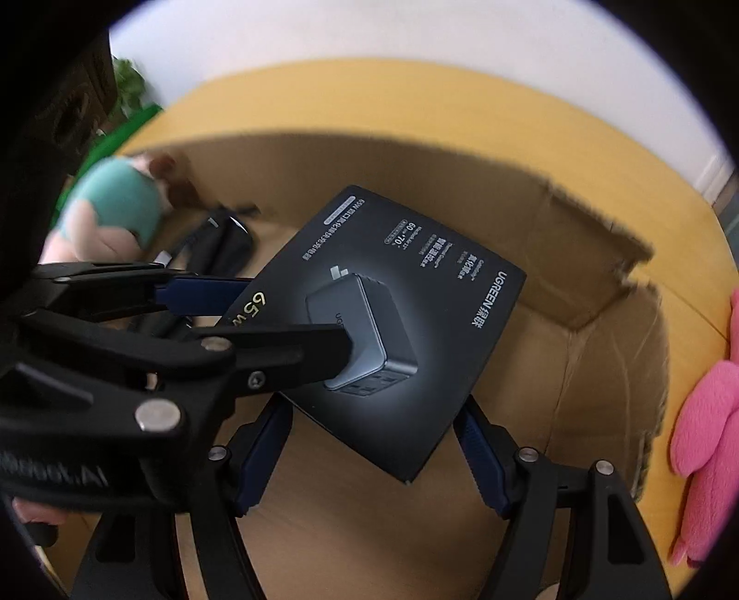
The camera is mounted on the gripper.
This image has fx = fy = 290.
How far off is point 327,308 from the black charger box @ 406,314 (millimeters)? 31 mm
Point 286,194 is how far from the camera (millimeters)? 178 mm
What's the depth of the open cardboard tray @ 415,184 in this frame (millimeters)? 136 mm
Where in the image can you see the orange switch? The camera can't see the orange switch from here.
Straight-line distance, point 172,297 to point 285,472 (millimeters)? 110 mm
